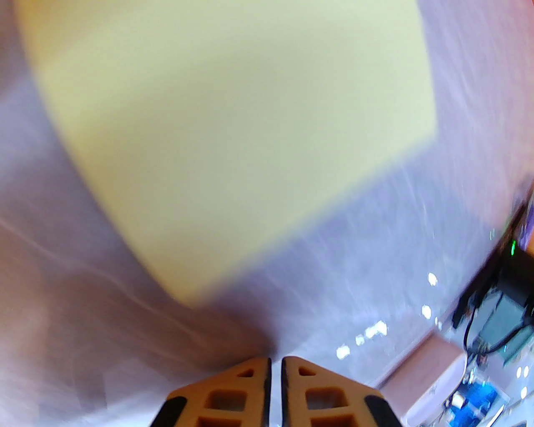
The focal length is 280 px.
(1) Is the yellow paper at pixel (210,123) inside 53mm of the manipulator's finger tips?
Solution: Nope
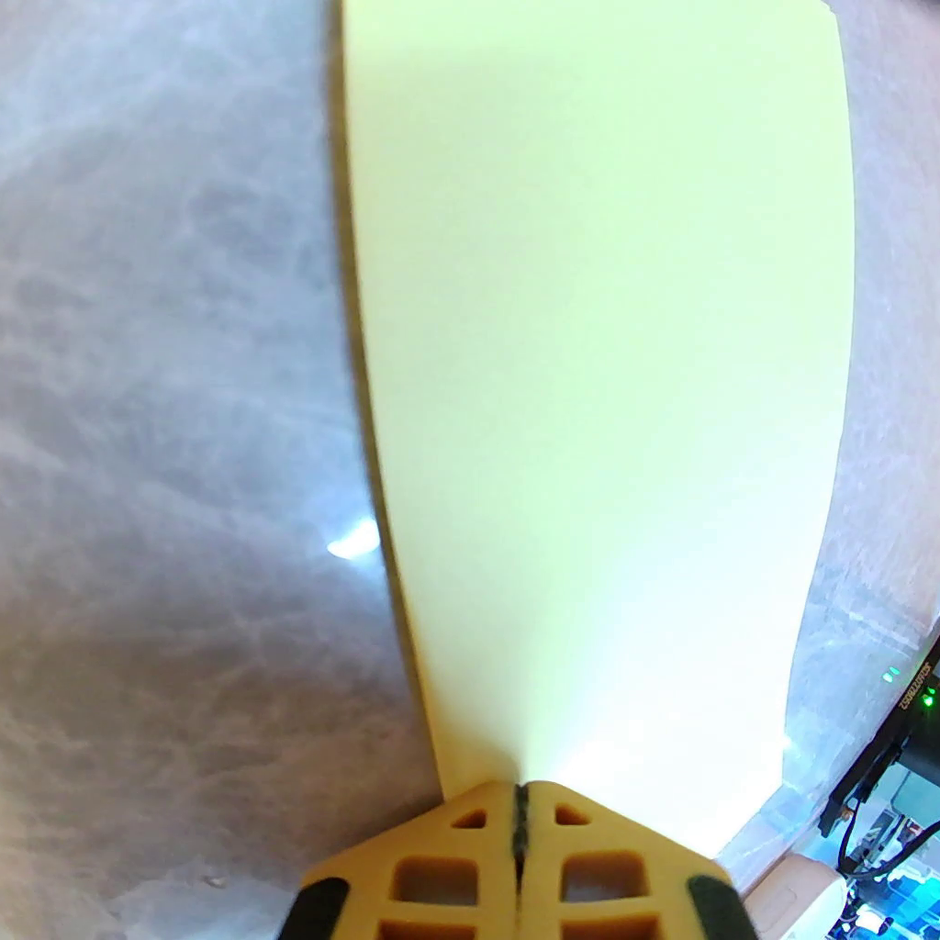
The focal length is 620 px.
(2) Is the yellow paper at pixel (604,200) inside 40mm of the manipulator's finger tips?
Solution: Nope
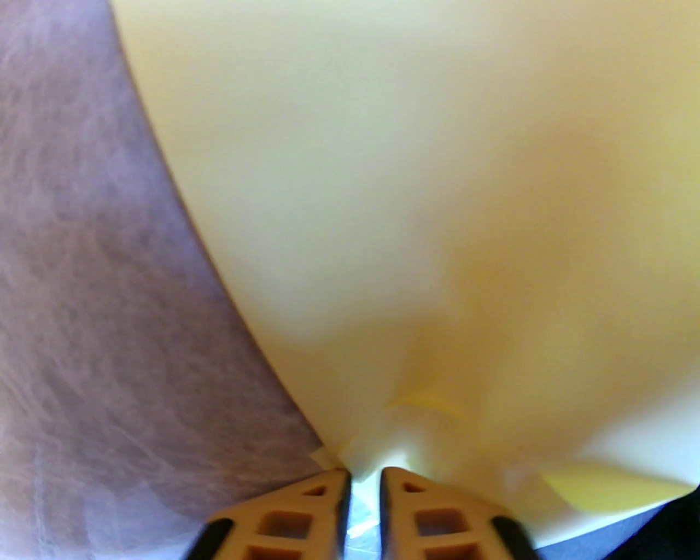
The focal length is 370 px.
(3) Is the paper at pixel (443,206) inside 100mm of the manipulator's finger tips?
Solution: Yep
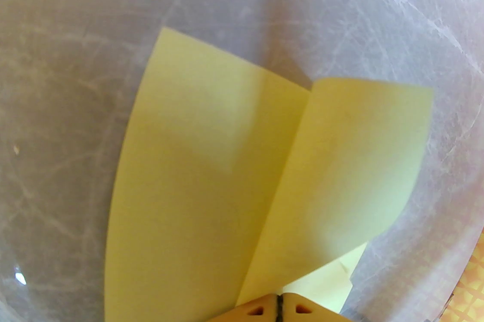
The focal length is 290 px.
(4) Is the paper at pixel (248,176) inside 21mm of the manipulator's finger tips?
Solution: Nope
